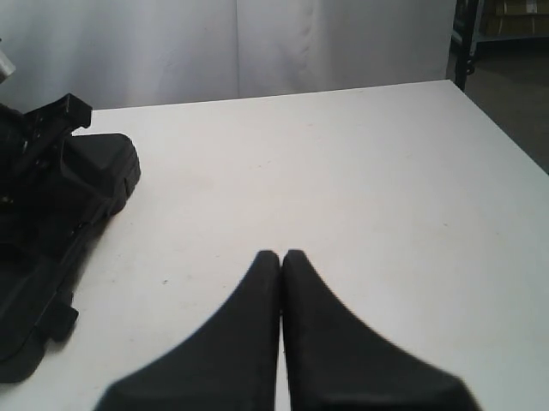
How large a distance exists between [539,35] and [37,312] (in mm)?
2799

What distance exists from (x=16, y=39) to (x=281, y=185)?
0.585 meters

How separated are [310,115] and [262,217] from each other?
0.744ft

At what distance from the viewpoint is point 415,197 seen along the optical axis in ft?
1.411

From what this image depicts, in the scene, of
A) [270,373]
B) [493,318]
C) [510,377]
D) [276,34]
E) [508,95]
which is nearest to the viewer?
[270,373]

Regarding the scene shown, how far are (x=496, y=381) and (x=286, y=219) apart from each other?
21.4cm

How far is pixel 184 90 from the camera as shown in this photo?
31.23 inches

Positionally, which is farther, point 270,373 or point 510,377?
point 510,377

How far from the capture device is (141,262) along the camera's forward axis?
380 millimetres

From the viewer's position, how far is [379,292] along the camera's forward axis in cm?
33.7

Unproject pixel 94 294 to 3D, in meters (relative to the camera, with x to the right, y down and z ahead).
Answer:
(-0.148, 0.089, 0.353)

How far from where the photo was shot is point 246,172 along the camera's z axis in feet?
1.598

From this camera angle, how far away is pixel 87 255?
0.392 metres

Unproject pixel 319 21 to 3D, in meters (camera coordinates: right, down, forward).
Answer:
(0.080, -0.289, 0.736)

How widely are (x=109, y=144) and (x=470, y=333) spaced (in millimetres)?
378

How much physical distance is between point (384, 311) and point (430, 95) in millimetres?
400

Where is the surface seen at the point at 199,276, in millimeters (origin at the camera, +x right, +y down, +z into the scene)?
(-63, 75, 362)

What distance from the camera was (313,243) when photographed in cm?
38.5

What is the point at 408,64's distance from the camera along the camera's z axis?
0.798 metres

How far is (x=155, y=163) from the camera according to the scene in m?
0.515

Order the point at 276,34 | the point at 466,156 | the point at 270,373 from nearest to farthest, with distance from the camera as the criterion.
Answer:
the point at 270,373, the point at 466,156, the point at 276,34

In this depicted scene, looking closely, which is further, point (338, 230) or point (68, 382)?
point (338, 230)

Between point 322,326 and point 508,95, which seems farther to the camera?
point 508,95
